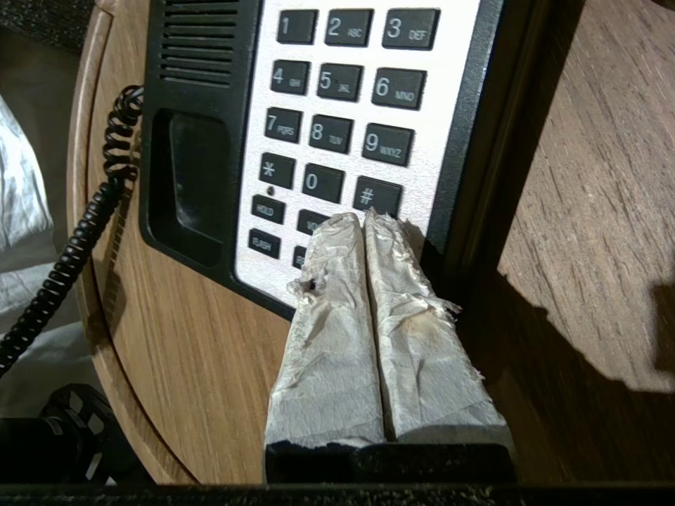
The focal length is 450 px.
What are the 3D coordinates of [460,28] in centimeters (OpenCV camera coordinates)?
(2.9, -5.4, 10.9)

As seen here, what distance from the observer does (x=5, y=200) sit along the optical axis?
426 mm

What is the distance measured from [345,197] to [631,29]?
89 millimetres

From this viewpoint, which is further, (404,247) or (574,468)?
(574,468)

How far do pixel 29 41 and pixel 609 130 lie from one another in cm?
51.3

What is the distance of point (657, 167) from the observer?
0.121m

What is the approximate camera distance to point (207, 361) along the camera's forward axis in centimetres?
22.9

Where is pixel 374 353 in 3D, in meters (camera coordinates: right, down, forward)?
(0.007, 0.019, 0.084)

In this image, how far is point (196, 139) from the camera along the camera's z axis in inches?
7.13

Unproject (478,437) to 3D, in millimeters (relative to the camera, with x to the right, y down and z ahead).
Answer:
(22, 29, 72)

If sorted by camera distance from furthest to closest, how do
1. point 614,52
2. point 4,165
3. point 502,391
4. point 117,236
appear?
1. point 4,165
2. point 117,236
3. point 502,391
4. point 614,52

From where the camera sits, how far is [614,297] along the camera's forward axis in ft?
0.418

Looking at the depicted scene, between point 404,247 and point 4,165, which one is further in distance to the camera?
point 4,165

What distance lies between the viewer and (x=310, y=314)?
8.9 centimetres

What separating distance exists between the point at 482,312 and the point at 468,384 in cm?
7.6

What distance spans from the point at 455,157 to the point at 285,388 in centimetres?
7.1

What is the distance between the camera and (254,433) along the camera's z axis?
210mm

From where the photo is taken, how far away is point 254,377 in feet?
0.687

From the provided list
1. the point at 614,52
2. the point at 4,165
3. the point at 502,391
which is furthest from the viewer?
the point at 4,165

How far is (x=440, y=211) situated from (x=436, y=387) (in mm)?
53

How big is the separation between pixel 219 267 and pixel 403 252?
3.77 inches

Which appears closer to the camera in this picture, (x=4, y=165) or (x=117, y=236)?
(x=117, y=236)

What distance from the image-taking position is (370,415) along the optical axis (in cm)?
7.3
